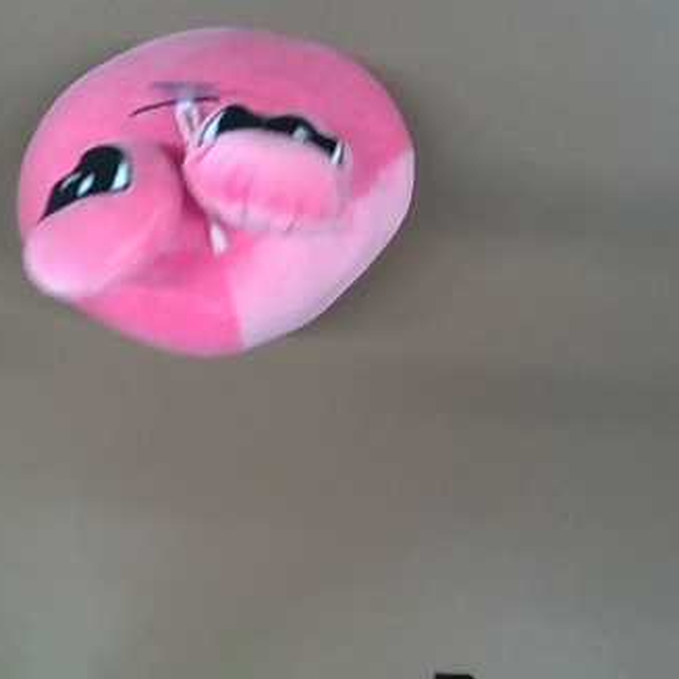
I'm about to grab the toy at pixel (219, 177). How wide is it (metres)? Digits only.
0.155

